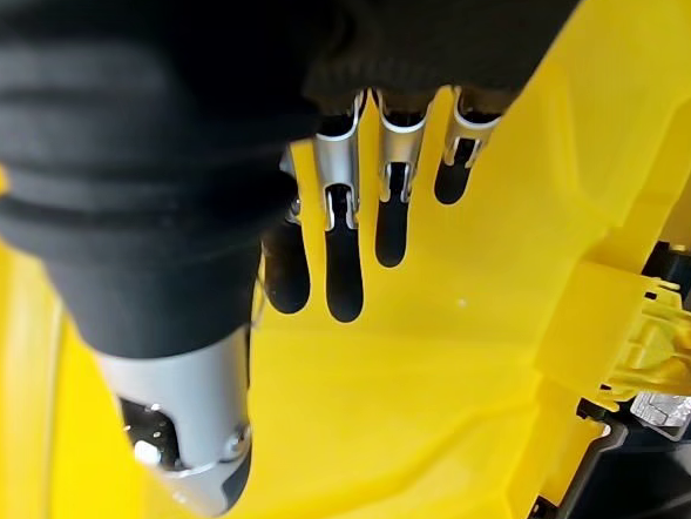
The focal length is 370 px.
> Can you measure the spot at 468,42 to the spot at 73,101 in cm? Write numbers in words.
Five centimetres
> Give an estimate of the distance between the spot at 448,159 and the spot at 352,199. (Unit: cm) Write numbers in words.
Four centimetres
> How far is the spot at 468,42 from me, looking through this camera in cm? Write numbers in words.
Six centimetres
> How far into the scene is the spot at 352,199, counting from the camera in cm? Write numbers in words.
Thirteen centimetres
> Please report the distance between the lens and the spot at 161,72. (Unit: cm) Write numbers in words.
Four centimetres
